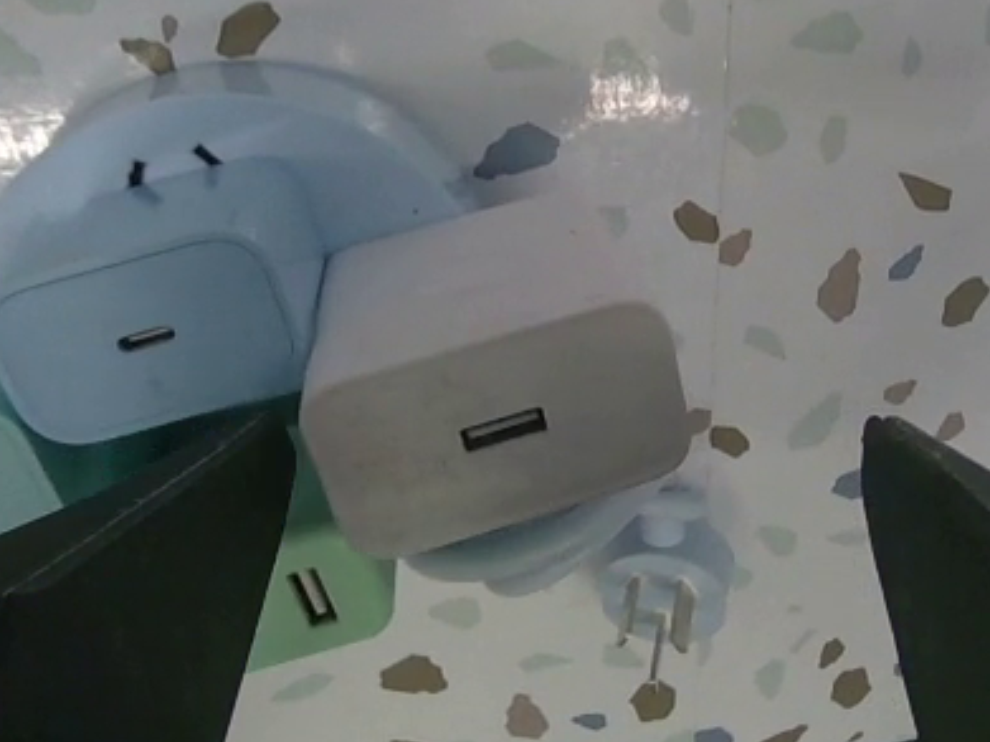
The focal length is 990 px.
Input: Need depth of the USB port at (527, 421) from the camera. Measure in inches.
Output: Maybe 5.7 inches.
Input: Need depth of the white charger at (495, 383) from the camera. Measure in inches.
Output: Maybe 5.5 inches.
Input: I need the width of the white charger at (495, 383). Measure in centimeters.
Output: Approximately 5.3 centimeters.
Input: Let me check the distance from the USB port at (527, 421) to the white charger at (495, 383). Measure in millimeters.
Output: Estimated: 8 millimeters.
